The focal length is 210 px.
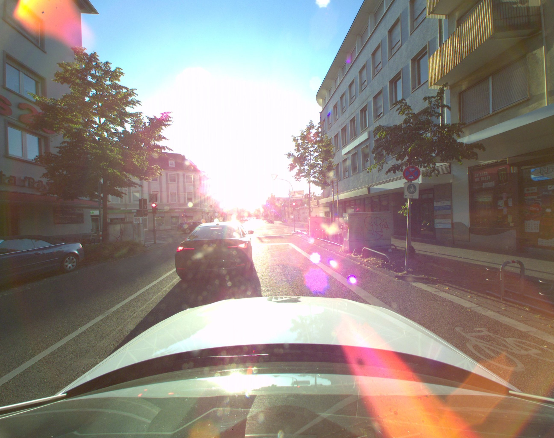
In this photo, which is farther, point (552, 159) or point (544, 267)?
point (552, 159)

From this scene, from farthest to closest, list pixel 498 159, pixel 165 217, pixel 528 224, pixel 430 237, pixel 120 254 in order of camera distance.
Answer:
1. pixel 165 217
2. pixel 430 237
3. pixel 120 254
4. pixel 498 159
5. pixel 528 224

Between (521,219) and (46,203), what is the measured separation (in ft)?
60.8

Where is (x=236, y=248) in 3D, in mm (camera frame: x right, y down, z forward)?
(-1035, 693, 4787)

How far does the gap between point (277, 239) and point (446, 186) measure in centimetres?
993

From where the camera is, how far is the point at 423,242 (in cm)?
988

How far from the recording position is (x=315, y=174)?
1757cm

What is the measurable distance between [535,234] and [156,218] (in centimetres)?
4654

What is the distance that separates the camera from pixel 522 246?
6.97 meters

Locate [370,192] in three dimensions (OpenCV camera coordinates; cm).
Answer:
(563, -156, 1302)

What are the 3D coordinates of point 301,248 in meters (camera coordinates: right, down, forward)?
(1.03, 1.52, 10.27)

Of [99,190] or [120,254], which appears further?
[99,190]

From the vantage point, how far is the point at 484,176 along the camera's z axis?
8053 millimetres

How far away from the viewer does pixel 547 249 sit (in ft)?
21.0

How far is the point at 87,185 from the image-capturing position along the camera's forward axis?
10012 mm

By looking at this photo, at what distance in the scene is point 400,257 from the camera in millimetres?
6639

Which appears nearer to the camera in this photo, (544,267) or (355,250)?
(544,267)

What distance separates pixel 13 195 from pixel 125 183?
13.2 ft

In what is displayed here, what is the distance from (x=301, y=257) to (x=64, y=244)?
27.1ft

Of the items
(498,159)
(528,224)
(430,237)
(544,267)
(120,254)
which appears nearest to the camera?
(544,267)

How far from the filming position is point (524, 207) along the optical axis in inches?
273

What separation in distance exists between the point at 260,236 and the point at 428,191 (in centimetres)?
1235

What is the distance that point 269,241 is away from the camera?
13.6 meters
